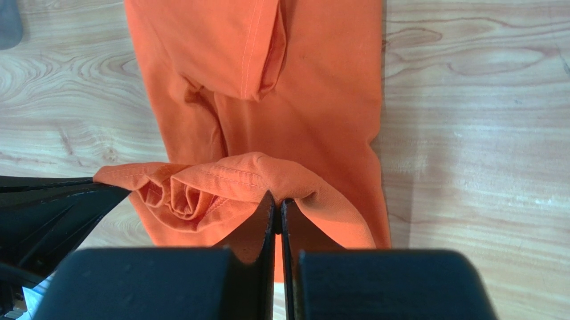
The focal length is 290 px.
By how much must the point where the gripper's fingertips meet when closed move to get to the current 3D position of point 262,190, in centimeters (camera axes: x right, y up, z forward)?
(-0.9, 0.1, -0.1)

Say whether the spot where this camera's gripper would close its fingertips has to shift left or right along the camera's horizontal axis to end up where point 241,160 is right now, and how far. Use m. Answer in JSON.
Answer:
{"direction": "left", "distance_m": 0.022}

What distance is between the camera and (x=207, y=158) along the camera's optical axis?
265 millimetres

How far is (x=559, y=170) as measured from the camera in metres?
0.165

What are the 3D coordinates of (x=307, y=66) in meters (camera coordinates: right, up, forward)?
(0.018, 0.064, 0.199)

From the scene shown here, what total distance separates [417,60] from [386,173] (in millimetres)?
79

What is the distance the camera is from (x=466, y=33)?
16.4 centimetres

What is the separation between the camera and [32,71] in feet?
1.194

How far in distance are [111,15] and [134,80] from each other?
63 millimetres

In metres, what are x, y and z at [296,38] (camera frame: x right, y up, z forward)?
(0.010, 0.082, 0.194)

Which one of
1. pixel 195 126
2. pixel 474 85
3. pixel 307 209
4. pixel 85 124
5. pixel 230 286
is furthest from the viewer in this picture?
pixel 85 124

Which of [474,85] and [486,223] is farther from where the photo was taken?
[486,223]

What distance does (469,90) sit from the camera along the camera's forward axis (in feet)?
0.564

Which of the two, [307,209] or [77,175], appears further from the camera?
[77,175]

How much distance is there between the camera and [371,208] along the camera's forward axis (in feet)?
0.698

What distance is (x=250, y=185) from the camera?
0.152 metres

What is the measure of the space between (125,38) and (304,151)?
0.211 metres

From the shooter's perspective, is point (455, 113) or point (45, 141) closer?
point (455, 113)

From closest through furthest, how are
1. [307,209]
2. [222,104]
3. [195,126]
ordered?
1. [307,209]
2. [222,104]
3. [195,126]

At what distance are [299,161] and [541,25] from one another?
0.160 m

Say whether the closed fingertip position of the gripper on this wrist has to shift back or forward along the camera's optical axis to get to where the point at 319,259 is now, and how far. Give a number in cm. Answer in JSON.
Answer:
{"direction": "back", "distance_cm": 11.7}

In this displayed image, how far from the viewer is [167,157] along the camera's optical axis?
12.07 inches

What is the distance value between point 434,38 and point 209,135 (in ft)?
0.609

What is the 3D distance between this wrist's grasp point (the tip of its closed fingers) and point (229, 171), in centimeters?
3.2

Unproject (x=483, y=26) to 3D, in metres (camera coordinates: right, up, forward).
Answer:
(0.113, 0.074, 0.160)

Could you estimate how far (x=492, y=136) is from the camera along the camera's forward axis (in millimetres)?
174

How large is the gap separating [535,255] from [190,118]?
0.909ft
